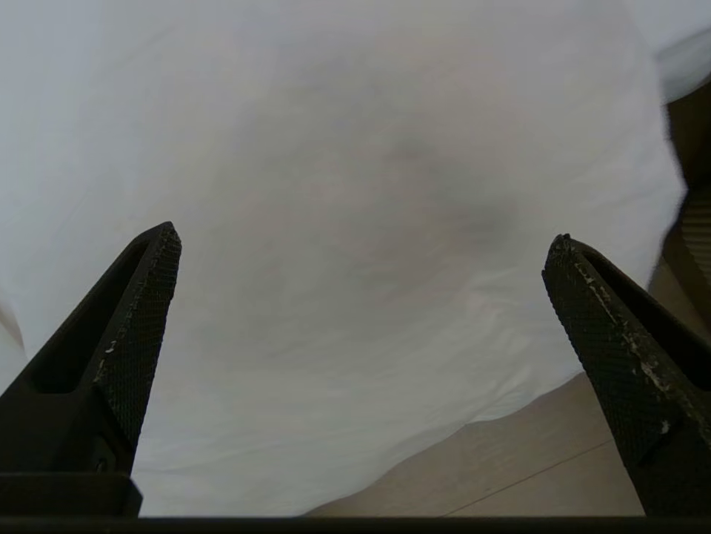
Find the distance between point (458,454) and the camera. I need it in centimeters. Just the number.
79.9
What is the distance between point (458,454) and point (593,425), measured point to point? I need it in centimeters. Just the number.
21.7
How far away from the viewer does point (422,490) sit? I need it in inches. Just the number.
32.2
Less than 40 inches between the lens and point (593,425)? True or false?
true
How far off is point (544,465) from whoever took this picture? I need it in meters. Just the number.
0.787
